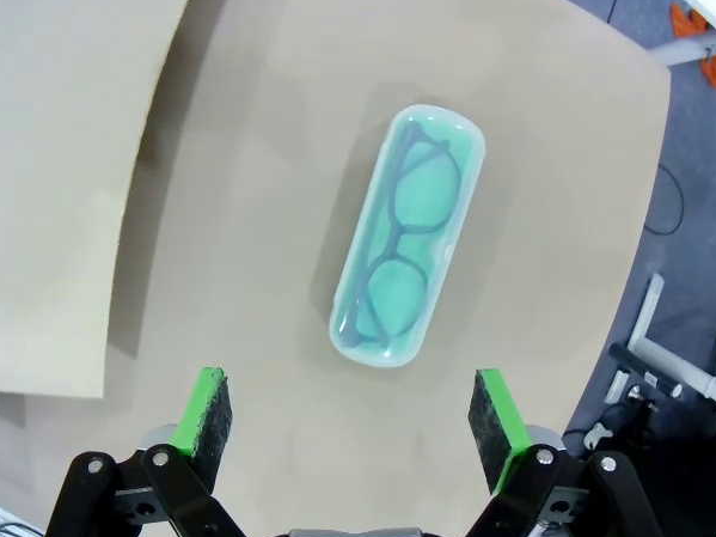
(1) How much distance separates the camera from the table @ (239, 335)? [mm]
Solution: About 298mm.
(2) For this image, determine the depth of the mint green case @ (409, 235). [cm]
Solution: 26.7cm from the camera.
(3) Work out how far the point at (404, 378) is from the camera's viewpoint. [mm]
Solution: Around 290mm.
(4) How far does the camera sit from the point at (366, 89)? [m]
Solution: The depth is 0.266m.
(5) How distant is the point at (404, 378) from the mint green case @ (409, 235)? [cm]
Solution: Straight line: 9.8cm.
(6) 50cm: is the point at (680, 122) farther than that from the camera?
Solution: Yes.
